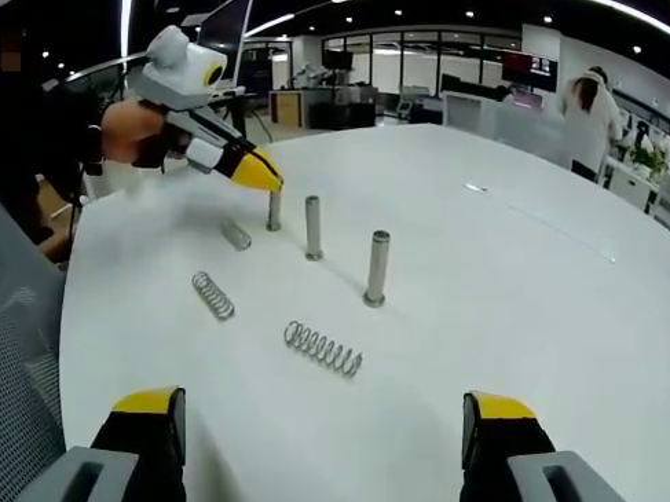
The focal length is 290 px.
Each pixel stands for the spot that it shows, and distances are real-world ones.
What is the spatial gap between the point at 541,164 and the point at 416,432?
0.90m

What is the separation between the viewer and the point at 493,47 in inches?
152.71

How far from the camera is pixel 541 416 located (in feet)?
0.42

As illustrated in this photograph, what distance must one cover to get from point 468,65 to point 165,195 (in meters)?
5.97

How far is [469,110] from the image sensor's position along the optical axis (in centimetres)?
174.5

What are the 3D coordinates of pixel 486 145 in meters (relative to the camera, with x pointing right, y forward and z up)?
(0.488, 0.807, 0.345)

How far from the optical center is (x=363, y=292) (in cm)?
22.9

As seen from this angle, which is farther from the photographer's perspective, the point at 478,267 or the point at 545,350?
the point at 478,267

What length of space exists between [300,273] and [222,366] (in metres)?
0.11

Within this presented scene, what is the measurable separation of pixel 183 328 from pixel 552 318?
304 mm

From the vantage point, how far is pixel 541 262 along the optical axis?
26.9 centimetres

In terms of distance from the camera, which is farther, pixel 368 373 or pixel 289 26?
pixel 289 26

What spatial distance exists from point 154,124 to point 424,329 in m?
0.28

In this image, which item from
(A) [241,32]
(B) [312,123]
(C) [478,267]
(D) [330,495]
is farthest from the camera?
(B) [312,123]

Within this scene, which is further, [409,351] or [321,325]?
[321,325]

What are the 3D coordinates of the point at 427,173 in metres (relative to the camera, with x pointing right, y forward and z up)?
(0.166, 0.494, 0.139)

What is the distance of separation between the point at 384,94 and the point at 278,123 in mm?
2345

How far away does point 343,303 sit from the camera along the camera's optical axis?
21.8 cm

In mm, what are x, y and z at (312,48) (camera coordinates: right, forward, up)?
(-415, 5393, 4551)

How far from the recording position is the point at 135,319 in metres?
0.19

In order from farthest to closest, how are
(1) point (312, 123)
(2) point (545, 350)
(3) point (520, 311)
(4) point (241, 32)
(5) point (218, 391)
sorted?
(1) point (312, 123) → (4) point (241, 32) → (3) point (520, 311) → (2) point (545, 350) → (5) point (218, 391)

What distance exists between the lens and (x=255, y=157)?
259mm

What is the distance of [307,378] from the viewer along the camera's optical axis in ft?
0.53
